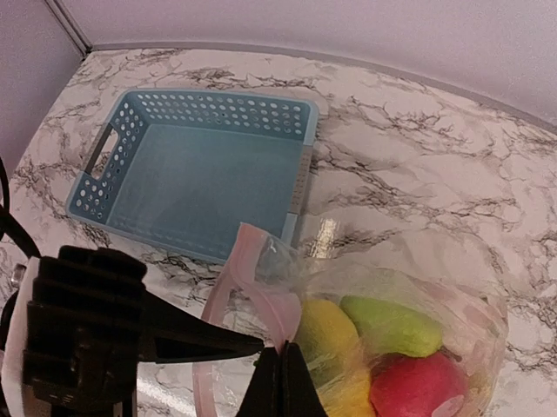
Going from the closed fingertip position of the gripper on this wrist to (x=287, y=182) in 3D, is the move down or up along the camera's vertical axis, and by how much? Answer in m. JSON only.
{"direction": "up", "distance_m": 0.083}

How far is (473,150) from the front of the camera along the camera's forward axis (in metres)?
0.39

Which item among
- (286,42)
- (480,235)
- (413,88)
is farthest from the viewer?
(286,42)

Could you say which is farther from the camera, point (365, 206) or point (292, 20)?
point (292, 20)

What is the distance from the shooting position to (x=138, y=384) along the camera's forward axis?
1.040ft

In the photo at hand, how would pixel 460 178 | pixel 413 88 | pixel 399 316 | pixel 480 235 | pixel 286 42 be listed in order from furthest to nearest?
pixel 286 42
pixel 413 88
pixel 460 178
pixel 480 235
pixel 399 316

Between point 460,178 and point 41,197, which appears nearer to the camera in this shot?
point 460,178

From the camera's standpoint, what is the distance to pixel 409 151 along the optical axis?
1.302ft

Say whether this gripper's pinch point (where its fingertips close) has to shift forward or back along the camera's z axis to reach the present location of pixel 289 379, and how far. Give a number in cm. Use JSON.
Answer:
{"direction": "back", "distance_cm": 2.3}

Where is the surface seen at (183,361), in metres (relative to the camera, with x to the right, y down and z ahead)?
(-0.052, 0.091, 0.154)

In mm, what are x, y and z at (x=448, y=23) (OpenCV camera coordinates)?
(273, -283, 347)

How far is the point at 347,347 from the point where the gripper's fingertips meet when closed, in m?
0.14

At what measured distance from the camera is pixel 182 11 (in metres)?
0.49

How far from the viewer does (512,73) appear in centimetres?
36.4

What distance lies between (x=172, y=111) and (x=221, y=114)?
8.3cm

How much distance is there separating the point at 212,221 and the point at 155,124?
0.684ft

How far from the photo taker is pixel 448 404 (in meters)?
0.17

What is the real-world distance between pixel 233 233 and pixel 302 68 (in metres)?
0.30

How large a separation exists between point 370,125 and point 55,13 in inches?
30.88

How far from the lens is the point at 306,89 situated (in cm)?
45.7

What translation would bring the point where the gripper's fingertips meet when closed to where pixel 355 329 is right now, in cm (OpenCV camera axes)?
(6.4, 4.7, 12.4)

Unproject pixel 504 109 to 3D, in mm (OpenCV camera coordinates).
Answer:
(419, -173, 408)

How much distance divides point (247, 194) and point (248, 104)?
11.8 cm

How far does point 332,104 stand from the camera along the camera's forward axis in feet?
1.44

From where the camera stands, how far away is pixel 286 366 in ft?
0.25

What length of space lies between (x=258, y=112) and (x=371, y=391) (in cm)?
34.2
